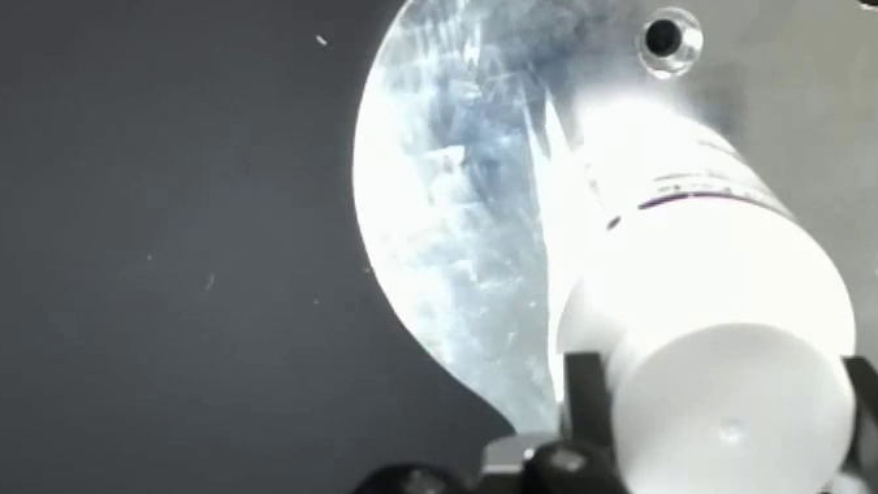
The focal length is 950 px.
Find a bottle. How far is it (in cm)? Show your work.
Pixel: (710, 250)
Edges: (567, 296), (855, 348)
Apparent size = √((855 − 567)² + (348 − 296)²) = 293 px
True size ≈ 5.1 cm
Depth = focal length × true size ÷ apparent size = 950 × 5.1 ÷ 293 = 16.5 cm
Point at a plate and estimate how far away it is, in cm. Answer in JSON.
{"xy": [816, 157], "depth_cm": 23.6}
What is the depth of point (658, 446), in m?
0.159
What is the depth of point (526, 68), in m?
0.225
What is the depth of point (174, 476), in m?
0.288
